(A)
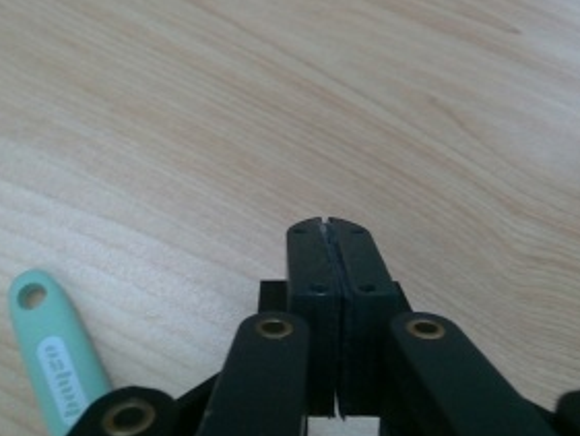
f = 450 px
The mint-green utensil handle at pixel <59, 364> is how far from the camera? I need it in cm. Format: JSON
{"result_cm": 12.0}

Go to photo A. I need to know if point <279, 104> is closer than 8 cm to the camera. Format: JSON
{"result": false}

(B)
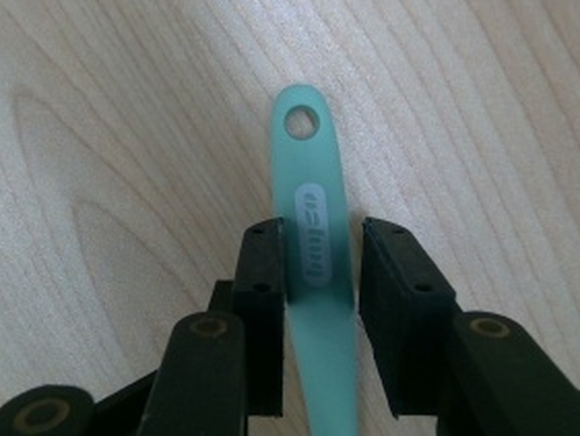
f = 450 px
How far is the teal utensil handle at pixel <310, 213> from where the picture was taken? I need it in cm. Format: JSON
{"result_cm": 9.2}

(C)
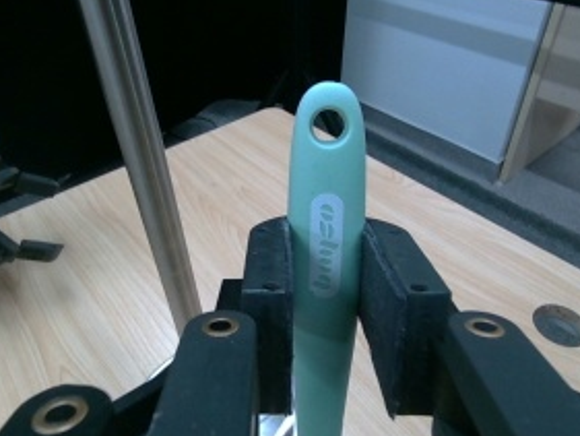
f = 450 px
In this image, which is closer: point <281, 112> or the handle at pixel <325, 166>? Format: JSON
{"result": "handle at pixel <325, 166>"}

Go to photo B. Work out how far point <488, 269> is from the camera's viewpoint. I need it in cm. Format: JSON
{"result_cm": 11.7}

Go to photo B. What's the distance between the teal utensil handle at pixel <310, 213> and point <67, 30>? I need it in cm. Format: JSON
{"result_cm": 7.2}

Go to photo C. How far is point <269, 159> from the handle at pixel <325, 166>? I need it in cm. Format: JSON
{"result_cm": 56.8}

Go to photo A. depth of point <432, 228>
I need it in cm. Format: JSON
{"result_cm": 15.8}

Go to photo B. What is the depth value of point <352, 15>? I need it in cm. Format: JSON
{"result_cm": 10.6}

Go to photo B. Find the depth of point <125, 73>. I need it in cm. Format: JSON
{"result_cm": 10.7}

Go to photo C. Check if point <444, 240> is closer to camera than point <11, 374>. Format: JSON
{"result": false}

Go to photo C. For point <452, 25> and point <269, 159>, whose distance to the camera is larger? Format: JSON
{"result": "point <452, 25>"}

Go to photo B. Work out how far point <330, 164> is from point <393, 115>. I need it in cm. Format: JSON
{"result_cm": 2.0}

